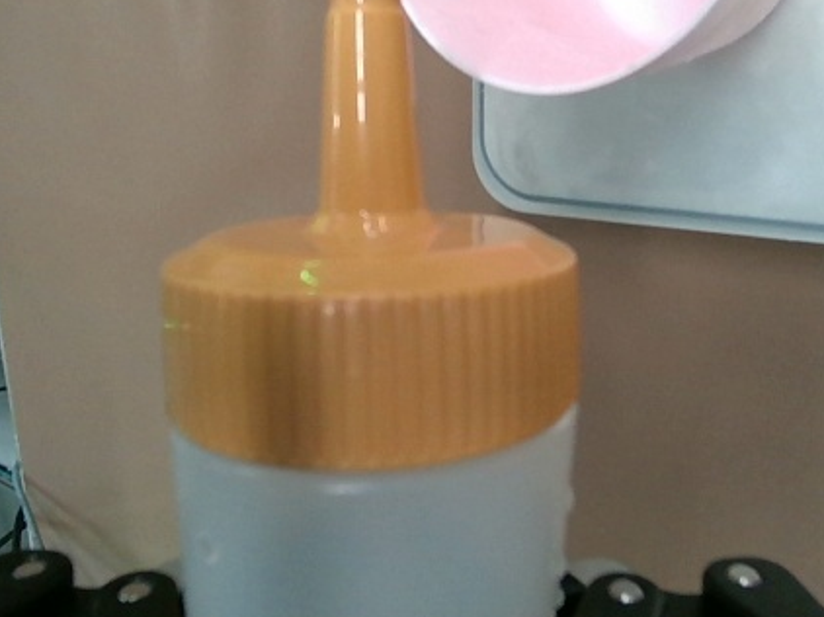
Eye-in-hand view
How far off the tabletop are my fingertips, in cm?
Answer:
13.1 cm.
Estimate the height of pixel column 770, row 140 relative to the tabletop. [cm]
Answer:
3.7 cm.
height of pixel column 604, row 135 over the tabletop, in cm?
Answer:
3.7 cm.
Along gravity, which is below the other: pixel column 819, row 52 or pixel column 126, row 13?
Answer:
Pixel column 126, row 13.
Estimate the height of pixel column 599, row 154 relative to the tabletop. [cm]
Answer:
3.7 cm.
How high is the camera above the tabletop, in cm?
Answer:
24.8 cm.
